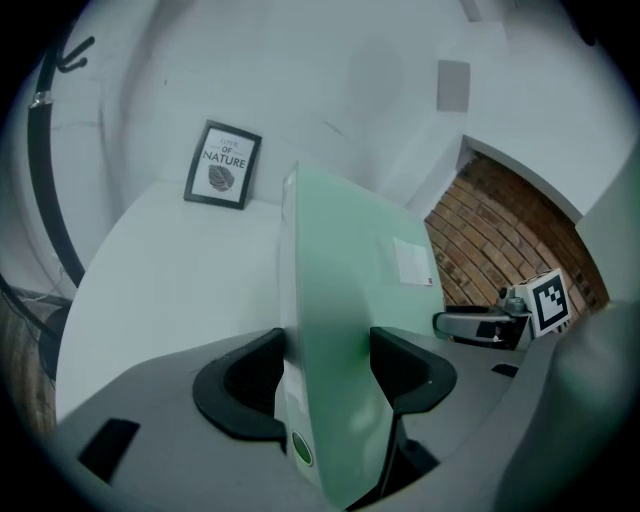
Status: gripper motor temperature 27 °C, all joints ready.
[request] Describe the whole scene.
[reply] A gripper with black fingertips is positioned around a pale green, box-like object beside a white tabletop. A black-framed print with a leaf on it leans against the white wall behind. On the right, a brick surface shows through an opening, near a device bearing a black-and-white square marker.
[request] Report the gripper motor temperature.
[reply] The gripper motor temperature is 27 °C.
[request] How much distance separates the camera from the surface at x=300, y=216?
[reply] Approximately 9.7 centimetres.
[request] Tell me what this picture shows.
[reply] A wide-angle view of a gripper around a pale green, box-like object next to a white table with a framed leaf print on it.
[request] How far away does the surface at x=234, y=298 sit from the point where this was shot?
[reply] Approximately 20.5 centimetres.
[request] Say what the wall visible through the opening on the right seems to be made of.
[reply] Reddish-brown brick.
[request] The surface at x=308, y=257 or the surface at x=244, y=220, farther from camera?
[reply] The surface at x=244, y=220.
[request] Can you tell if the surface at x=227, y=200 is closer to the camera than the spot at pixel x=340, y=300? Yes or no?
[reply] No.
